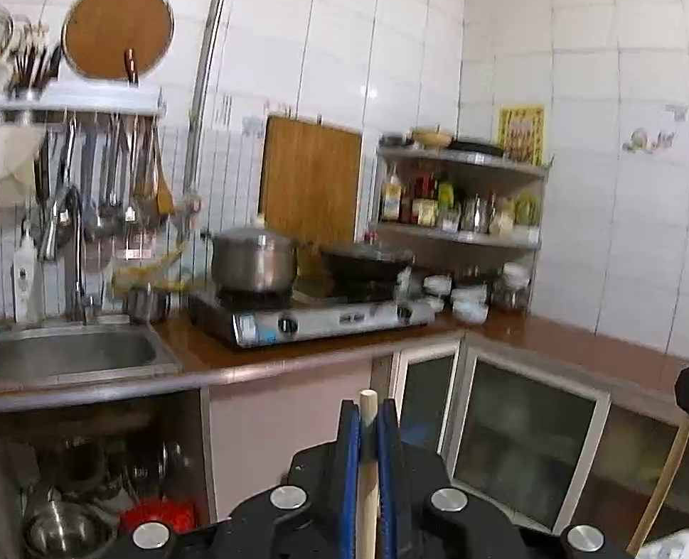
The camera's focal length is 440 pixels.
Tell me the distance from the viewpoint to the spot at column 328, row 266. Reply in plain English.
Answer:
About 145.2 cm from the camera.
Guess how far the spot at column 90, row 24 is from the lens. Reply in plain English.
Answer:
102.8 cm.
The spot at column 474, row 68 vs the spot at column 586, row 413: how much deeper into the scene is the first? Reply in plain English.
Answer:
That's about 93.8 cm.
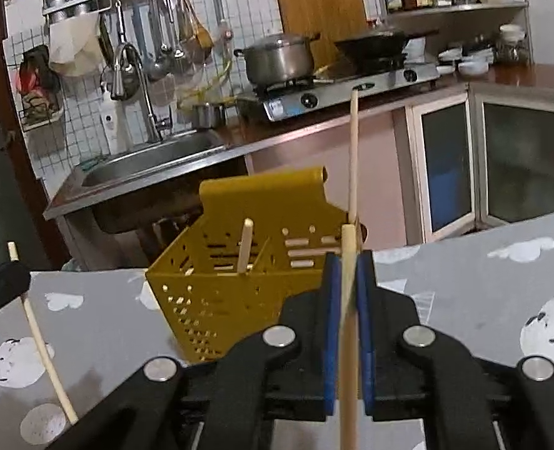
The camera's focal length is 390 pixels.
Tell me the distance from the viewpoint to the spot at column 517, row 42. Reply in plain English.
Answer:
About 140.3 cm from the camera.
Guess how far the spot at column 303, row 185 is from the lens. Reply in plain English.
Answer:
29.2 cm.
The spot at column 40, row 241 vs the spot at column 138, row 182: how much deeper into the scene is the first? Reply in plain English.
Answer:
That's about 51.7 cm.
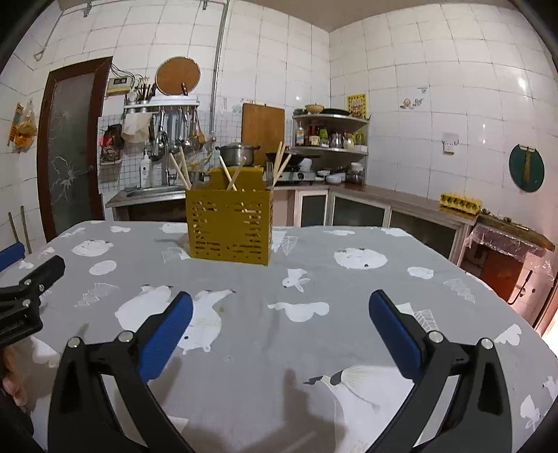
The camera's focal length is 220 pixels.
Tell me the distance from the viewpoint to the spot at column 325, row 219. Reply in plain English.
Answer:
About 172.0 cm from the camera.
Guess how far the spot at column 400, row 124 is from the lens. Reply in plain English.
Answer:
152.9 cm.
The spot at column 400, row 93 vs the spot at column 433, row 279: how much deeper into the scene is the first? Reply in plain English.
Answer:
That's about 111.8 cm.
